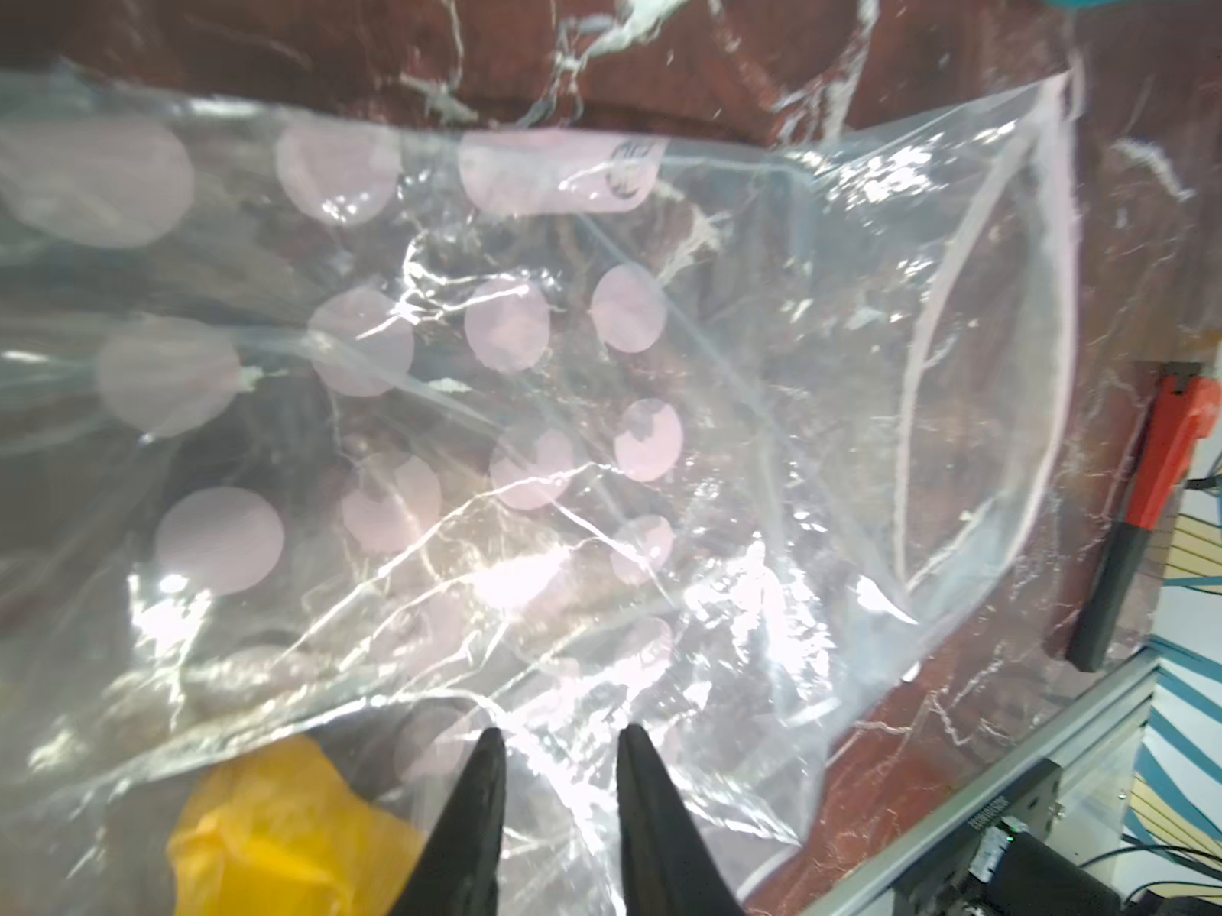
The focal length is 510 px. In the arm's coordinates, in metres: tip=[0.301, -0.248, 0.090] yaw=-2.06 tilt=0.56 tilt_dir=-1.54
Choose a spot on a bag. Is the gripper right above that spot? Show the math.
Bag: pixel (543, 396)
Going straight down, the gripper lands at: (451, 586)
Offset right in the picture ≈ 0.032 m
Offset up in the picture ≈ 0.053 m
Picture right, in the arm's axes = (cos(yaw), sin(yaw)) = (cos(-2.06), sin(-2.06)) = (-0.470, -0.883)
Picture up, in the arm's axes = (-sin(yaw), cos(yaw)) = (0.883, -0.470)
Move = offset right × picture right + offset up × picture up = 0.032 × (-0.470, -0.883) + 0.053 × (0.883, -0.470) = (0.032, -0.053) m
Target = tip + move = (0.301, -0.248) + (0.032, -0.053) = (0.333, -0.301) m
Distance to move = √(0.032² + (-0.053)²) = 0.062 m
Lined up (within 0.02 m)? 0.062 ≥ 0.02, so no
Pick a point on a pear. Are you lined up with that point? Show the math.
Pear: pixel (273, 833)
Going straight down, the gripper lands at: (451, 586)
Offset right in the picture ≈ -0.052 m
Offset up in the picture ≈ -0.041 m
Picture right, in the arm's axes = (cos(yaw), sin(yaw)) = (cos(-2.06), sin(-2.06)) = (-0.470, -0.883)
Picture up, in the arm's axes = (-sin(yaw), cos(yaw)) = (0.883, -0.470)
Move = offset right × picture right + offset up × picture up = -0.052 × (-0.470, -0.883) + (-0.041) × (0.883, -0.470) = (-0.012, 0.065) m
Target = tip + move = (0.301, -0.248) + (-0.012, 0.065) = (0.289, -0.183) m
Distance to move = √((-0.012)² + 0.065²) = 0.066 m
Lined up (within 0.02 m)? 0.066 ≥ 0.02, so no
